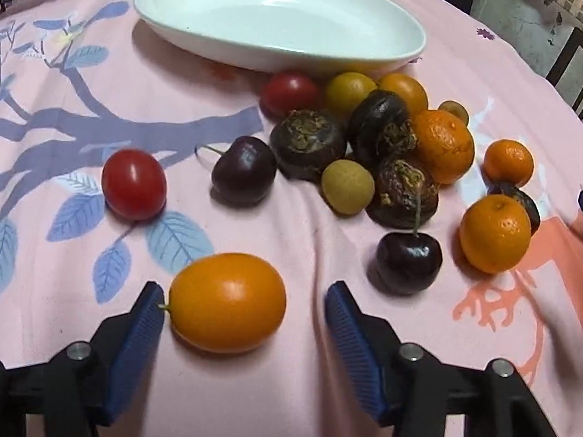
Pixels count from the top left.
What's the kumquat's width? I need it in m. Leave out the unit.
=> 0.039
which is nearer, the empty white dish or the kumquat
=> kumquat
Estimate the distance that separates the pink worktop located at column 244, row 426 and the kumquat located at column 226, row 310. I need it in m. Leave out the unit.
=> 0.047
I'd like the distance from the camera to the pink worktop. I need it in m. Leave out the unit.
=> 0.098
